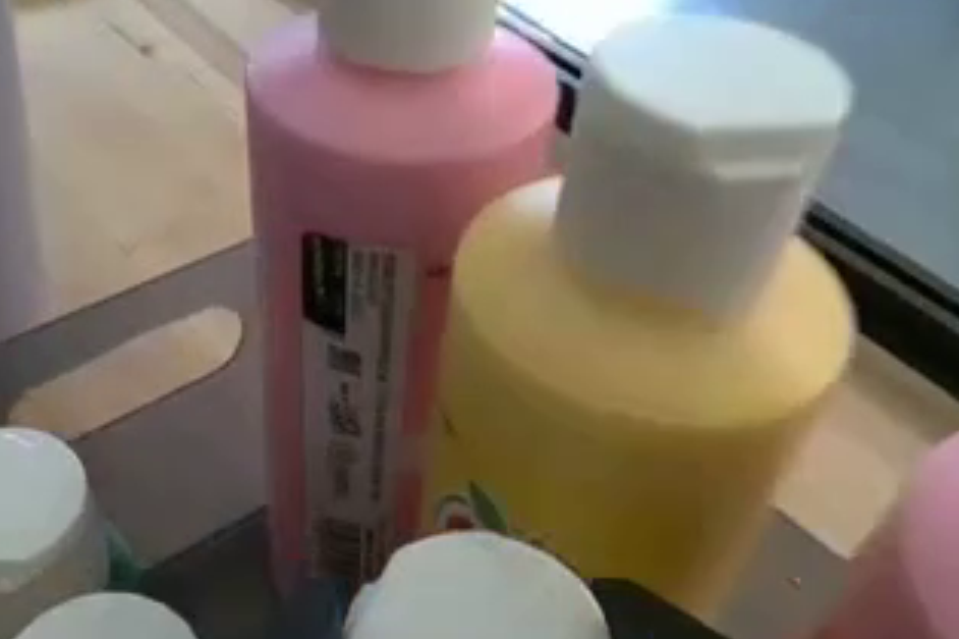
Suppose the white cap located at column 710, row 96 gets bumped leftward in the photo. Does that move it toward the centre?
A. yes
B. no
A.
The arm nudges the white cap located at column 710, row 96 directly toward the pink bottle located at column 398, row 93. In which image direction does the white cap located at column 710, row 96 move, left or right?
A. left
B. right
A.
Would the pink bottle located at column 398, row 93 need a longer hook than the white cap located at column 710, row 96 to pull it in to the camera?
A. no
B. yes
B.
